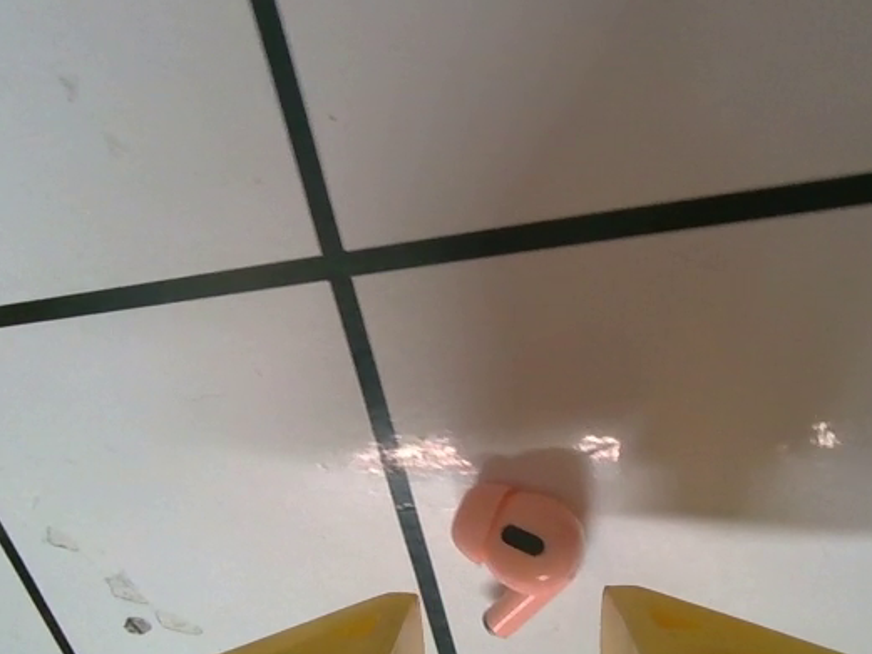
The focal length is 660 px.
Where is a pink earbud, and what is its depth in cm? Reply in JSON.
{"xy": [516, 532], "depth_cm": 10.5}
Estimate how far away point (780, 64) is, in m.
0.08
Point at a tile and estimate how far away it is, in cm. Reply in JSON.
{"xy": [121, 127], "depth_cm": 10.0}
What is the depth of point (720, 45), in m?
0.08
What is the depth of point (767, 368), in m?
0.09
